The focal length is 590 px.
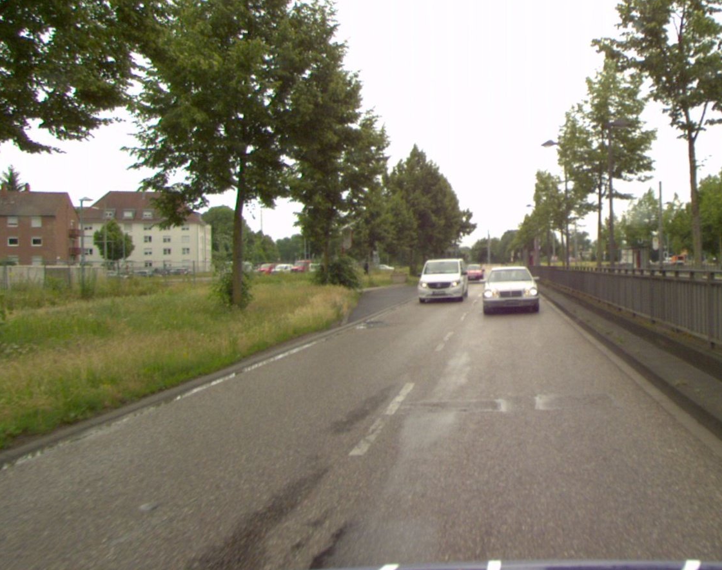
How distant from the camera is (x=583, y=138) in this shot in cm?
1685

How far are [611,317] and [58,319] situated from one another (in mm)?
14822

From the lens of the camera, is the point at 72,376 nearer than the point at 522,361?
Yes

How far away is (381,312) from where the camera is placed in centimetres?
2126

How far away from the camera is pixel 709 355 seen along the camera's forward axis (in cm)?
662

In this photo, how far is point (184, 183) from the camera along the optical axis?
2084cm

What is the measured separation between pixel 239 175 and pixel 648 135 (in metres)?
14.8

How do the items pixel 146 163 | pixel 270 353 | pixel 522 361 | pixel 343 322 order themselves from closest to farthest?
pixel 522 361
pixel 270 353
pixel 343 322
pixel 146 163

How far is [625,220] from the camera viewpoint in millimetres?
62347

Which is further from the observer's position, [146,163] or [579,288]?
[146,163]

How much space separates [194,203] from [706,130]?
684 inches

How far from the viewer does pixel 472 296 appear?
2826 cm

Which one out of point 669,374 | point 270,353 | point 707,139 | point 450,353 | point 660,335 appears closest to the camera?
point 669,374

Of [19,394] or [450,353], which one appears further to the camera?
[450,353]

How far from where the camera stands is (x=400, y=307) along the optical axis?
78.1ft

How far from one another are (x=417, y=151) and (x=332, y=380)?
171 feet

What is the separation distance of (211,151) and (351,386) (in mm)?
14349

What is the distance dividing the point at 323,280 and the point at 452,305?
28.2 feet

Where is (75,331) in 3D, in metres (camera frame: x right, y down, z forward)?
(-6.44, 1.07, 15.94)

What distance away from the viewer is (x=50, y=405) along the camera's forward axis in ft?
25.4

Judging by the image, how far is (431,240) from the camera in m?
63.2

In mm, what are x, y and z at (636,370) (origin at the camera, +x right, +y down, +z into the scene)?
(3796, 1181, 7443)

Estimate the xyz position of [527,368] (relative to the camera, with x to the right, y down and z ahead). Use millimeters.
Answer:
(2668, 1323, 8921)
